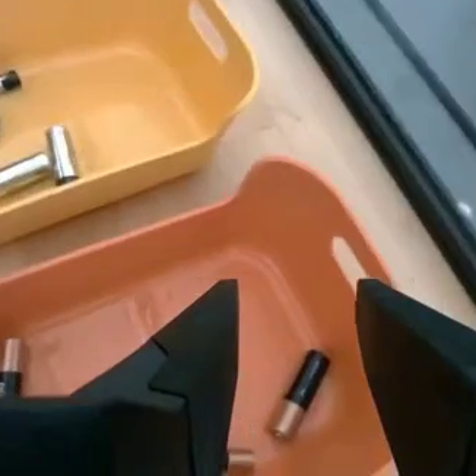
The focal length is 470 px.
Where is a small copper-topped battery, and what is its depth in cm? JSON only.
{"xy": [311, 374], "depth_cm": 25.0}
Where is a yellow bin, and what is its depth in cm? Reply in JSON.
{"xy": [102, 21], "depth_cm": 31.1}
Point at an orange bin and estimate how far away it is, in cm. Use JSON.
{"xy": [86, 305], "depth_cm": 24.6}
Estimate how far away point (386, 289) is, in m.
0.100
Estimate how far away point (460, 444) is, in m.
0.062
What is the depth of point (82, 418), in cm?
3.4
